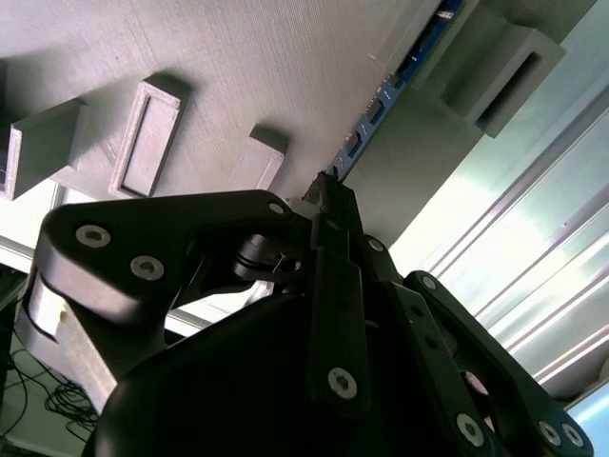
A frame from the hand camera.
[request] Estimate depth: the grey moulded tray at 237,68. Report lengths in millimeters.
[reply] 155 mm
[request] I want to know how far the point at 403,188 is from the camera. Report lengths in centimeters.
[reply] 18.3 cm
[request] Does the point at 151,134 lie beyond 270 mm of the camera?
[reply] no
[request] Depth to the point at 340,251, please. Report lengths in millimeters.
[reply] 108 mm
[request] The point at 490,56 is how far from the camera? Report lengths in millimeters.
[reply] 136 mm
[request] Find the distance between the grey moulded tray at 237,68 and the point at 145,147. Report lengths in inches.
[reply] 2.1 in
